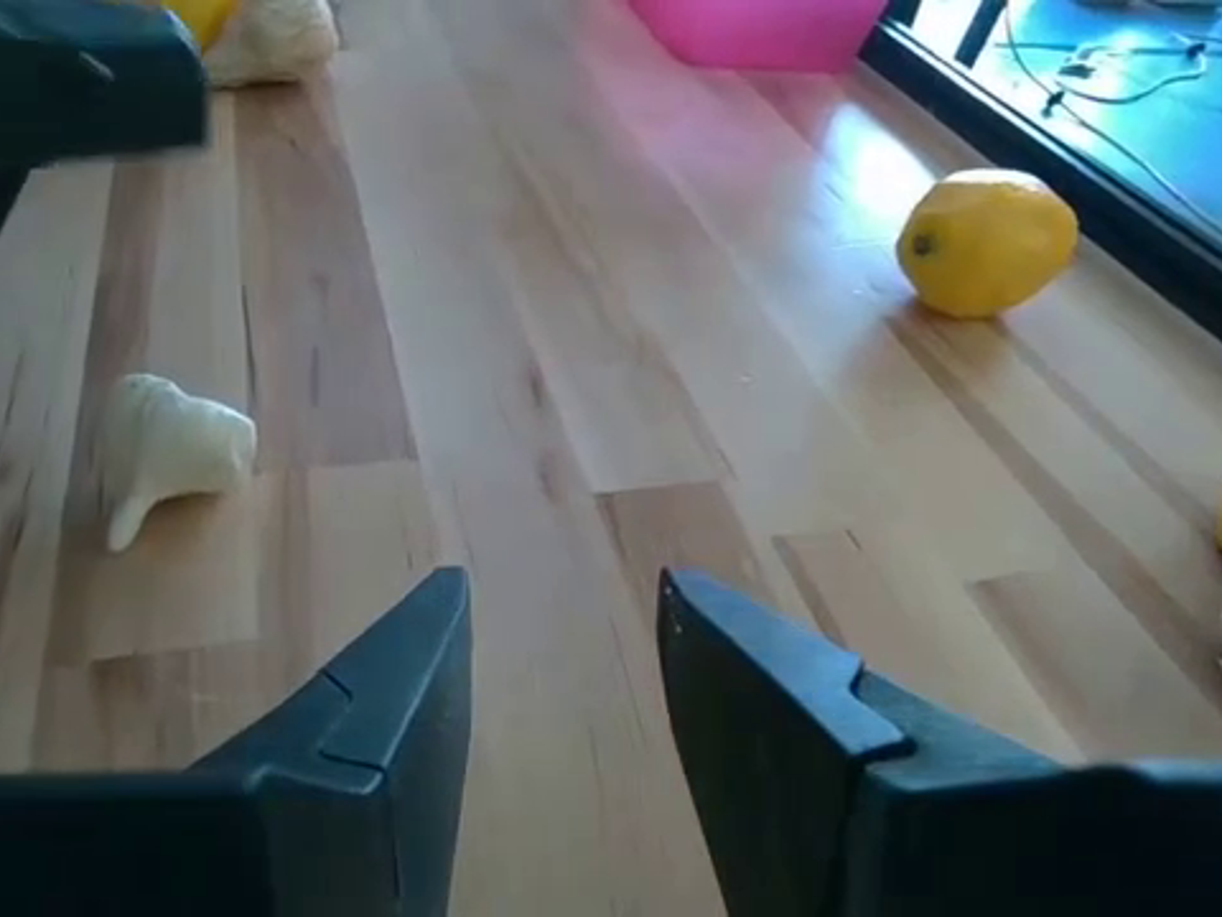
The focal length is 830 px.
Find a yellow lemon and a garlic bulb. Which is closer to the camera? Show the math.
Yellow lemon: at (991, 230), depth ≈ 27.6 cm
Garlic bulb: at (176, 441), depth ≈ 18.7 cm
Comparison: 18.7 < 27.6
Answer: garlic bulb
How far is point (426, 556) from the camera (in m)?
0.20
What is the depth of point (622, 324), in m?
0.28
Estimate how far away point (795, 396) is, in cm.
26.3
